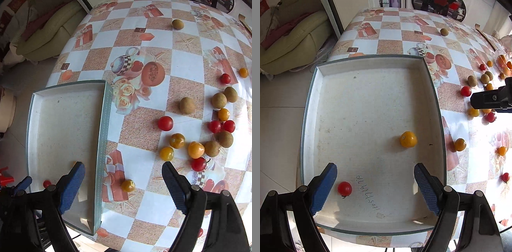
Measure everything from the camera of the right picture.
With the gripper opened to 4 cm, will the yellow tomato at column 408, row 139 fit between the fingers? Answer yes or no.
yes
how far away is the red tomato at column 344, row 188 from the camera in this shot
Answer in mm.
153 mm
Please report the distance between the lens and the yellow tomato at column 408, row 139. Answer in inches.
6.3 in
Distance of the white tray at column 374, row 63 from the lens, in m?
0.204 m
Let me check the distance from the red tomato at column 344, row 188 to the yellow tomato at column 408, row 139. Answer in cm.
11.3 cm
